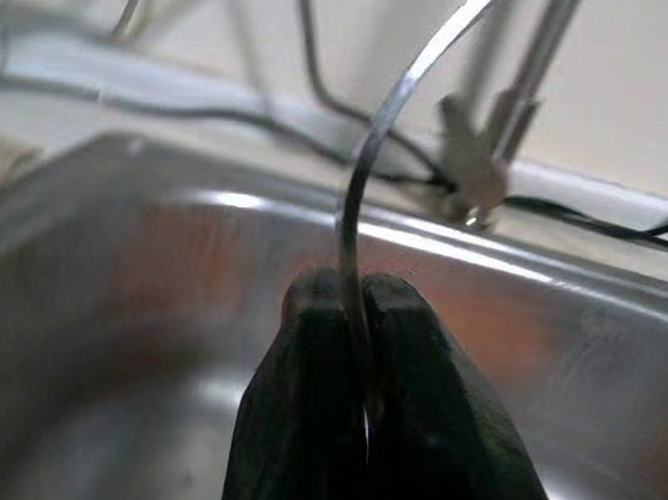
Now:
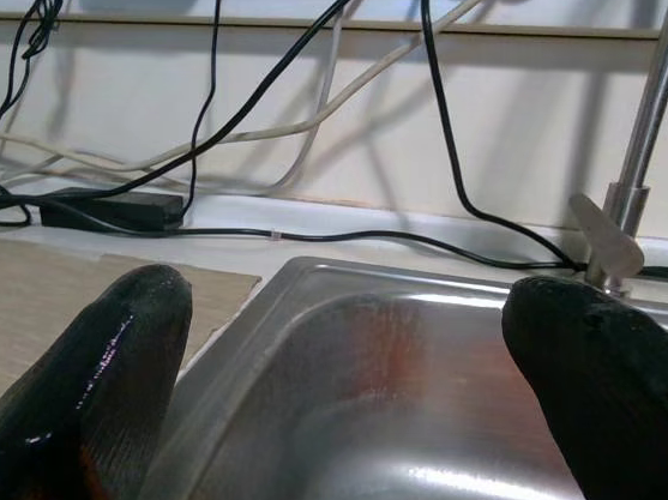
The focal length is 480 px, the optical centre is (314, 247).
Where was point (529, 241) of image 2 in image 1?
[402, 149]
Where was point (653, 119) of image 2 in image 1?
[562, 13]
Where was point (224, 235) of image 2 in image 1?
[36, 89]
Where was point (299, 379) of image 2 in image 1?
[59, 291]
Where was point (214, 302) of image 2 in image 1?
out of view
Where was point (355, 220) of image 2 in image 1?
[207, 92]
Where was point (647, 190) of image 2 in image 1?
[535, 105]
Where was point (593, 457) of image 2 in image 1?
on the gripper
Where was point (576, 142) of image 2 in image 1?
[480, 32]
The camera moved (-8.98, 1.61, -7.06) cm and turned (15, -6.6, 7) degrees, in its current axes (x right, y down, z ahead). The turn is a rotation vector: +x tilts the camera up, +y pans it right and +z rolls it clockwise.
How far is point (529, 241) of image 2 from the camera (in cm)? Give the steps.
Match in image 1: (402, 149)
Lens distortion: small
Without the rotation = (402, 149) rotated by (-15, 6.6, -7) degrees = (453, 262)
Disparity in x = 453 - 529 = -76 px
Pixels from centre = 453 - 314 = 139 px
Depth = (focal length * move right - pixels from centre * move ahead) / disparity = (480 * (-8.98) - 139 * (-7.06)) / (-76) = (-4310.4 - (-981.34)) / (-76) = -3329.06 / (-76) = 43.8 cm
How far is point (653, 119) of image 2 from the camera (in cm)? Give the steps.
Match in image 1: (562, 13)
Lens distortion: small
Without the rotation = (562, 13) rotated by (-15, 6.6, -7) degrees = (586, 115)
Disparity in x = 586 - 653 = -67 px
Pixels from centre = 586 - 314 = 272 px
Depth = (focal length * move right - pixels from centre * move ahead) / disparity = (480 * (-8.98) - 272 * (-7.06)) / (-67) = (-4310.4 - (-1920.32)) / (-67) = -2390.08 / (-67) = 35.7 cm
